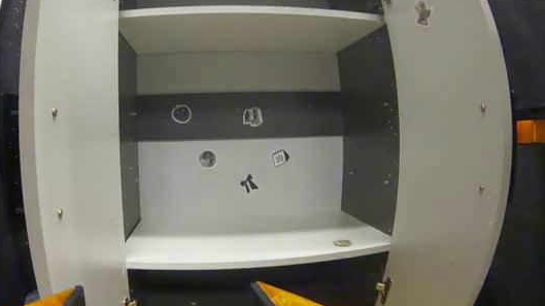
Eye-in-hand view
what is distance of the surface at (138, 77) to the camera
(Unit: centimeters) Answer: Approximately 68.7cm.
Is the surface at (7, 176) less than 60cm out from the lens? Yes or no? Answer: No.
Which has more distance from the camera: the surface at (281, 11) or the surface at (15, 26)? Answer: The surface at (15, 26).
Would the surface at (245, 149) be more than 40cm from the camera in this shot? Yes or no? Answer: Yes.
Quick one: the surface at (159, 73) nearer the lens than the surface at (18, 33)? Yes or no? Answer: Yes.
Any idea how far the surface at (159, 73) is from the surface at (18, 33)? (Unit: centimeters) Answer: Approximately 71.8cm.
